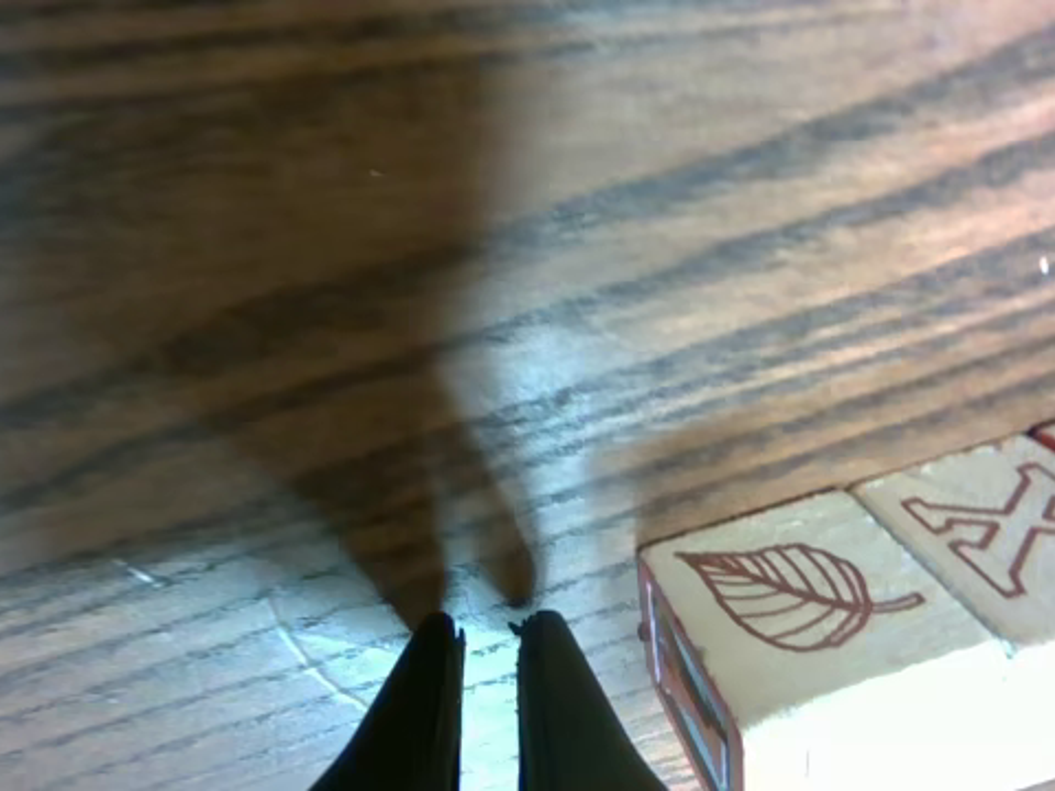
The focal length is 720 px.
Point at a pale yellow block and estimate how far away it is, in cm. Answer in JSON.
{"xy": [858, 669], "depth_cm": 7.5}
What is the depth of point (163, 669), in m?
0.09
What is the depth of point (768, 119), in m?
0.07
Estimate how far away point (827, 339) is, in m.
0.09
